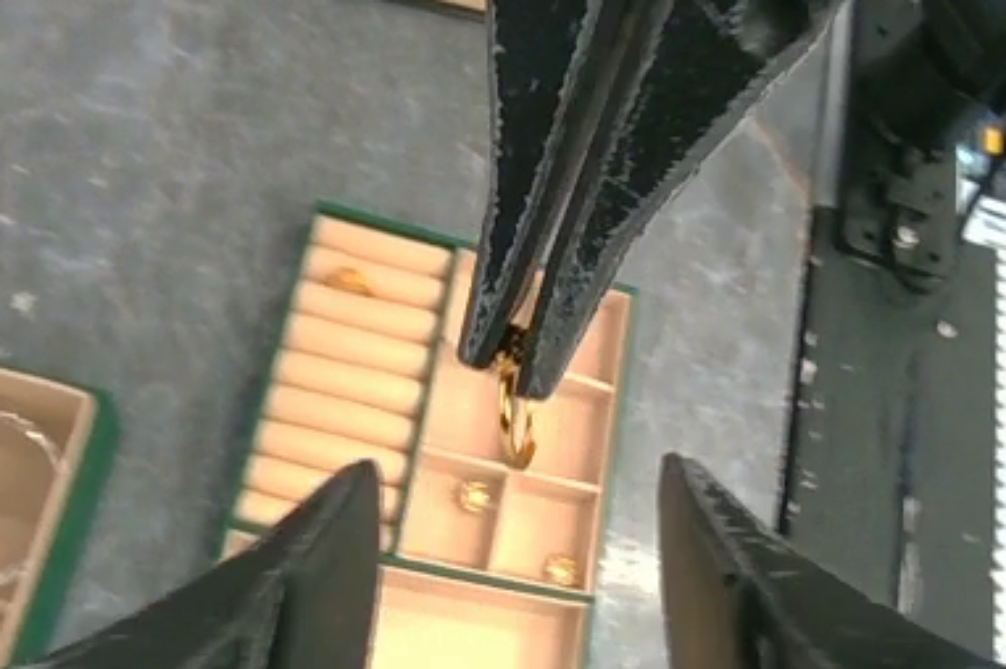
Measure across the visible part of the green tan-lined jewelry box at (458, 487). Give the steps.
True size ≈ 15.6 cm
Edge pixels: (248, 448), (605, 515)
Size in pixels = √((605 - 248)² + (515 - 448)²) = 363 px
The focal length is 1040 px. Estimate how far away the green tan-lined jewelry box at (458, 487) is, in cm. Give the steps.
Depth = focal length · true size / size in pixels = 1040 · 15.6 / 363 = 44.7 cm
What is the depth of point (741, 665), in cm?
9.3
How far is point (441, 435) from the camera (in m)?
0.455
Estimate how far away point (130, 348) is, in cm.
43.9
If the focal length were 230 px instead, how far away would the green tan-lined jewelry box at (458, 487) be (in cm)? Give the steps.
Depth = focal length · true size / size in pixels = 230 · 15.6 / 363 = 9.9 cm
